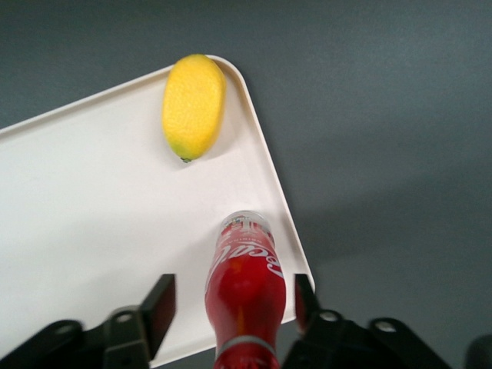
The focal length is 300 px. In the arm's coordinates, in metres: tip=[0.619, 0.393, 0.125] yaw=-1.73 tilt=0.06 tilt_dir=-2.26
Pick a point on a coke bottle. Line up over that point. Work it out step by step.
Coke bottle: pixel (246, 277)
Where the gripper would land: (230, 286)
Gap right in the picture ≈ 0.009 m
Gap up in the picture ≈ 0.003 m
Picture right, in the arm's axes = (cos(yaw), sin(yaw)) = (cos(-1.73), sin(-1.73)) = (-0.159, -0.987)
Picture up, in the arm's axes = (-sin(yaw), cos(yaw)) = (0.987, -0.159)
Move = gap right · picture right + gap up · picture up = 0.009 · (-0.159, -0.987) + 0.003 · (0.987, -0.159) = (0.002, -0.009) m
Goal = tip + move = (0.619, 0.393) + (0.002, -0.009) = (0.621, 0.384) m
Length of the move = √(0.002² + (-0.009)²) = 0.009 m
Lined up before moving (within 0.02 m)? 0.009 < 0.02, so yes
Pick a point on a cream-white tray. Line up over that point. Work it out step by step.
Cream-white tray: pixel (92, 207)
Where the gripper would land: (230, 286)
Gap right in the picture ≈ -0.135 m
Gap up in the picture ≈ 0.014 m
Picture right, in the arm's axes = (cos(yaw), sin(yaw)) = (cos(-1.73), sin(-1.73)) = (-0.159, -0.987)
Picture up, in the arm's axes = (-sin(yaw), cos(yaw)) = (0.987, -0.159)
Move = gap right · picture right + gap up · picture up = -0.135 · (-0.159, -0.987) + 0.014 · (0.987, -0.159) = (0.035, 0.131) m
Goal = tip + move = (0.619, 0.393) + (0.035, 0.131) = (0.654, 0.524) m
Length of the move = √(0.035² + 0.131²) = 0.136 m
Lined up before moving (within 0.02 m)? 0.136 ≥ 0.02, so no
